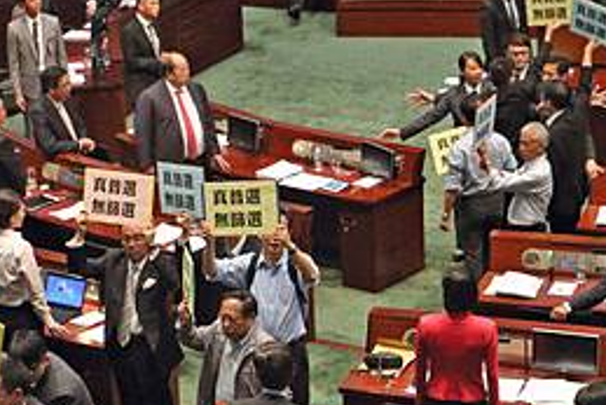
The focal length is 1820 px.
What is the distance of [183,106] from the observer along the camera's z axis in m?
11.9

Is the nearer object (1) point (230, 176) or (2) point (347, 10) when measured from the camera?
(1) point (230, 176)

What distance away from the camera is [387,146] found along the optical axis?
1201 centimetres

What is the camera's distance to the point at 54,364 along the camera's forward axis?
7876 millimetres

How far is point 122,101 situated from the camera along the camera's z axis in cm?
1466

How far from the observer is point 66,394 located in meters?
7.87

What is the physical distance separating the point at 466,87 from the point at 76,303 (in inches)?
133

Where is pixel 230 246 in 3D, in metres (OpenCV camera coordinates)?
(-0.43, 0.26, 10.71)

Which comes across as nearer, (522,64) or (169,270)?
(169,270)

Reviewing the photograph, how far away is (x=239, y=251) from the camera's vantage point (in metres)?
9.46

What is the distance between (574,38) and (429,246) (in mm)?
3791

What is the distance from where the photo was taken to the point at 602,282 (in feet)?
30.3

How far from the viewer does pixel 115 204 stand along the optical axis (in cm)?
979

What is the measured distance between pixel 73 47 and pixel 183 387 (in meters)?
5.98

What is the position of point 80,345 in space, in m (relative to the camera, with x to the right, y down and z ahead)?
(-1.17, 0.75, 9.53)

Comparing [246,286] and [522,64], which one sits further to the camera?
[522,64]

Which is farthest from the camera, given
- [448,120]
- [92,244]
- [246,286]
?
[448,120]

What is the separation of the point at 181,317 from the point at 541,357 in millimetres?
1820

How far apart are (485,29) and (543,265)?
4370mm

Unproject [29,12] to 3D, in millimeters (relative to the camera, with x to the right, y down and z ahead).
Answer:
(-2075, -1436, 13835)

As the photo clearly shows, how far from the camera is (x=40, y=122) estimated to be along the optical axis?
40.2ft

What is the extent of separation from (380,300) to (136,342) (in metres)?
2.96

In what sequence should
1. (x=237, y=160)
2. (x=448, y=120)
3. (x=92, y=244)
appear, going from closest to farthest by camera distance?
(x=92, y=244) < (x=237, y=160) < (x=448, y=120)
